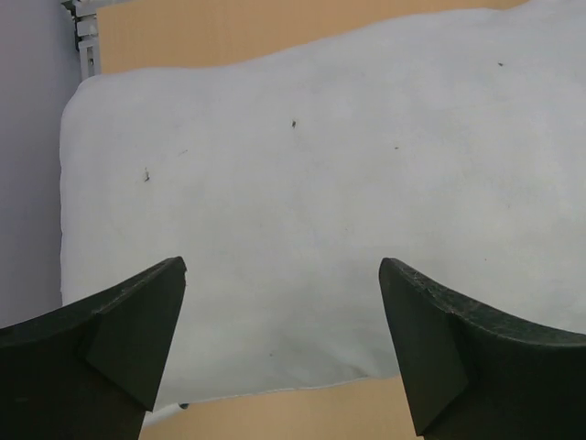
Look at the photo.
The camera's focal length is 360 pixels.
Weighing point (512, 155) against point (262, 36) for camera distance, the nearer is point (512, 155).
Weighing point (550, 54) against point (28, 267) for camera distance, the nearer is point (550, 54).
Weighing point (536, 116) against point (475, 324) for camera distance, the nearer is point (475, 324).
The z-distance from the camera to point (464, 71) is 263 millimeters.
